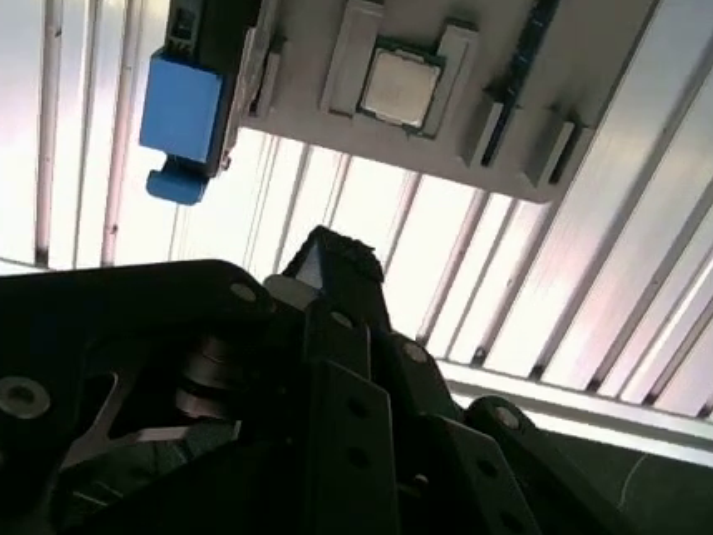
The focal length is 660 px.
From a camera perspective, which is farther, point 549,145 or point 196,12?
point 549,145

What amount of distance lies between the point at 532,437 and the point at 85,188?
31.3 centimetres

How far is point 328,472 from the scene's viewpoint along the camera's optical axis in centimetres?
8.0

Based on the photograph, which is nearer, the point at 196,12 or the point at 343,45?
the point at 196,12

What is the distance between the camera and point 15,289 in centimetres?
8.6

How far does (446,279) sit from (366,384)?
0.30 meters

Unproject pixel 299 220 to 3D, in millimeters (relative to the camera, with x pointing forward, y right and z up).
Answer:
(379, -33, 27)

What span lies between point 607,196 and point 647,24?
8.9cm

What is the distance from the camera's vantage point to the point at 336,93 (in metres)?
0.33

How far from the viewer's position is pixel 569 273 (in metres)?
0.40

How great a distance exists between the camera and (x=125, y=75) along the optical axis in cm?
33.6

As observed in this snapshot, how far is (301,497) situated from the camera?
2.99 inches

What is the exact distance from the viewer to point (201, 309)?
0.11 meters

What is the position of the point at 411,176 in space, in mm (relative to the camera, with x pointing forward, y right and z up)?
(368, 29, 49)

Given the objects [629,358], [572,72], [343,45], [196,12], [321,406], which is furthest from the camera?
[629,358]

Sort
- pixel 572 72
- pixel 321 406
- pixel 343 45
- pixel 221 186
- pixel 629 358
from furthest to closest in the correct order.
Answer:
1. pixel 629 358
2. pixel 221 186
3. pixel 572 72
4. pixel 343 45
5. pixel 321 406

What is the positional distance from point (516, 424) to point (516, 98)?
226 millimetres

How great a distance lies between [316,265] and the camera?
6.29 inches

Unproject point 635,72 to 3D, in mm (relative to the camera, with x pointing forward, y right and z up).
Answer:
(347, 138, 97)

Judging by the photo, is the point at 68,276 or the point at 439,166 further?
the point at 439,166

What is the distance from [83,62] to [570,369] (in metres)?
0.34

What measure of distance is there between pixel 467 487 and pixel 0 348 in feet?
0.21

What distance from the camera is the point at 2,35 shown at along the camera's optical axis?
324mm
